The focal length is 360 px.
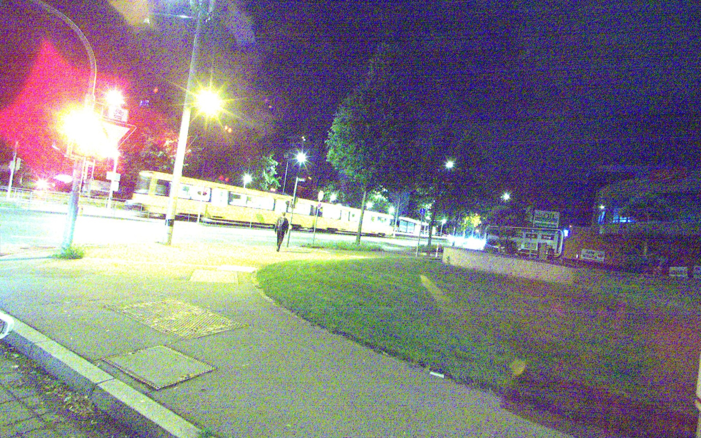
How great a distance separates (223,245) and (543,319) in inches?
554

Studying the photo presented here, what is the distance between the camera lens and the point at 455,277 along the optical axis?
6.97 meters

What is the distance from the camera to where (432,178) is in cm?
3432

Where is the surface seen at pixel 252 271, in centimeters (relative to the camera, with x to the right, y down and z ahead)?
(-255, 105, 919)

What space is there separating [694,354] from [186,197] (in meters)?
30.2

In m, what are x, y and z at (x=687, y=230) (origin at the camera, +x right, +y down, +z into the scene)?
(36.40, 0.21, 39.06)

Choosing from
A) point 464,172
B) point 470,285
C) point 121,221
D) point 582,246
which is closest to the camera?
point 470,285

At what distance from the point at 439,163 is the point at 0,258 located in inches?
1363

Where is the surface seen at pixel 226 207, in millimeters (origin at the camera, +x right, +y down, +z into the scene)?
(-11092, -1835, 31940)

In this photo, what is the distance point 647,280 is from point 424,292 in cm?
799

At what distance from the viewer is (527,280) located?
685cm

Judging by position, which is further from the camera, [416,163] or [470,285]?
[416,163]

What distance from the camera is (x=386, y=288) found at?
6549mm

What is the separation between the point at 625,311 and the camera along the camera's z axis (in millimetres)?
5800

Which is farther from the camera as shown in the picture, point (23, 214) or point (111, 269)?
point (23, 214)

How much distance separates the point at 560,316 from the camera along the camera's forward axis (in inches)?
212

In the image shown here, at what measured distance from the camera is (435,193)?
1442 inches

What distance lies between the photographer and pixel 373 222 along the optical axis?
51987 millimetres

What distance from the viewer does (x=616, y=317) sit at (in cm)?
551

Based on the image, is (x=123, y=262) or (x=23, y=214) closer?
(x=123, y=262)

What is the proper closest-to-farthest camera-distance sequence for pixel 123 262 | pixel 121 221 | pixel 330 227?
pixel 123 262 → pixel 121 221 → pixel 330 227

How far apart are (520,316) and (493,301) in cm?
55

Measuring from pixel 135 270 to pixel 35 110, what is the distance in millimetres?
49007
